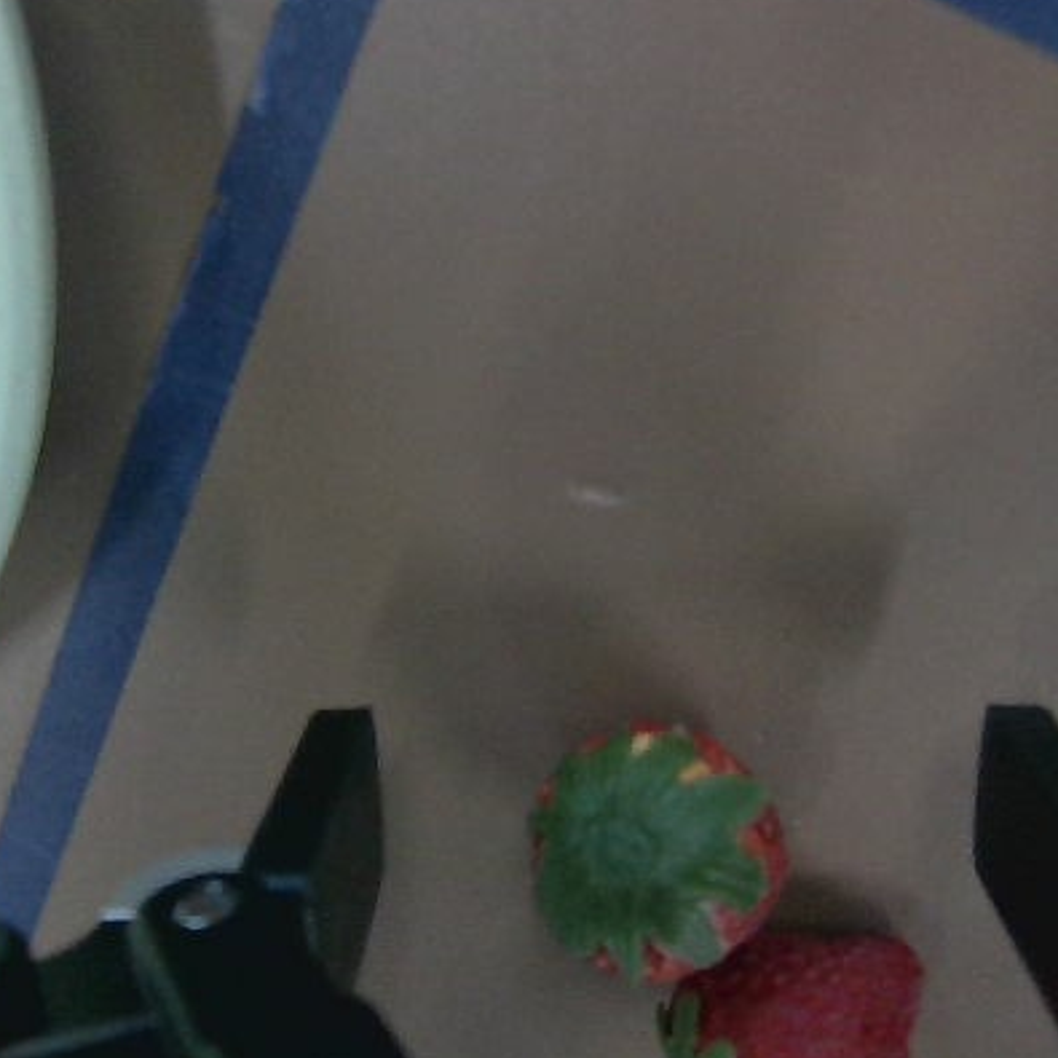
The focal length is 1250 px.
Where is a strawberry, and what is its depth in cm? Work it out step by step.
Pixel: (657, 842)
Edges: (562, 763), (740, 941)
Span in pixels = sqrt((740 - 562)**2 + (941 - 763)**2) = 252 px
True span ~ 2.9 cm
Distance = focal length * true span / span in pixels = 1250 * 2.9 / 252 = 14.4 cm
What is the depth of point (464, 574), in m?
0.159
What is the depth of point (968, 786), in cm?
16.5
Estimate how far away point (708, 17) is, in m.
0.133
